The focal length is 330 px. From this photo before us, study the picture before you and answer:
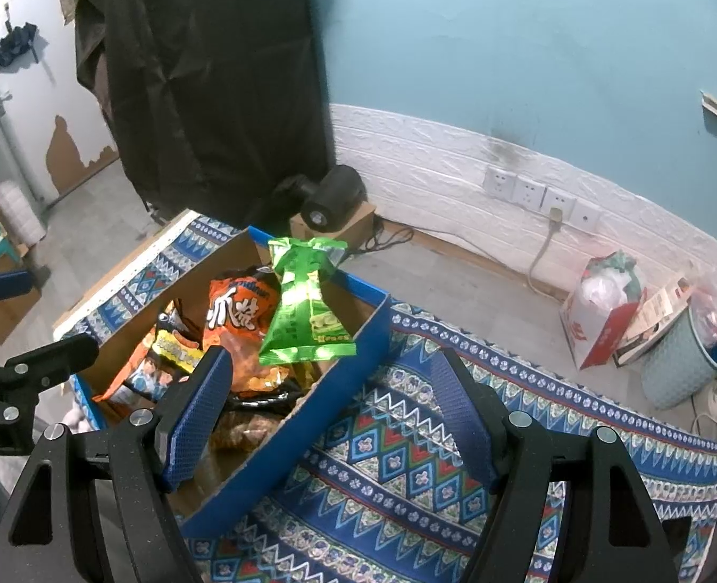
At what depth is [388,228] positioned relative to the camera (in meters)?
1.105

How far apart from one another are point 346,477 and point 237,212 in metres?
0.732

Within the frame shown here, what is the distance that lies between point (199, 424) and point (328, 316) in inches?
7.41

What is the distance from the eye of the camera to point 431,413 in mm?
344

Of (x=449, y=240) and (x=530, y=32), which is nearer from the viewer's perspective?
(x=530, y=32)

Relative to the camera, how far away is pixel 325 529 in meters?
0.259

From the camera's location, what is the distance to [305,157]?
3.014 feet

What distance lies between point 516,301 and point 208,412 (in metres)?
0.963

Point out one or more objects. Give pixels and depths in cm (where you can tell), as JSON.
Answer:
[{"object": "umbrella", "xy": [14, 49]}, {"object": "laundry basket", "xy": [682, 361]}, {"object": "patterned cloth", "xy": [400, 483], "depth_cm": 29.8}, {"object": "peeling door", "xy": [27, 84]}]

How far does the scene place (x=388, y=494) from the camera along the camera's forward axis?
289 millimetres

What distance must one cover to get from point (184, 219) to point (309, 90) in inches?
20.05

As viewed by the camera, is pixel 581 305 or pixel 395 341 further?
pixel 581 305

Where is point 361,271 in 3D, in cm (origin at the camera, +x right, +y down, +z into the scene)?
(0.9, -6.2, 100.4)

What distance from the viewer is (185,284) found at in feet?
1.198

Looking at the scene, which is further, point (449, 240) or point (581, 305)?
point (449, 240)

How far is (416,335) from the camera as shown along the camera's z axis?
40.1 cm

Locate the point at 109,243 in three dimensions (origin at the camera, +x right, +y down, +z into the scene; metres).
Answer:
(-1.161, -0.209, 1.205)

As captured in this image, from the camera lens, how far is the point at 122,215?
1.339 meters
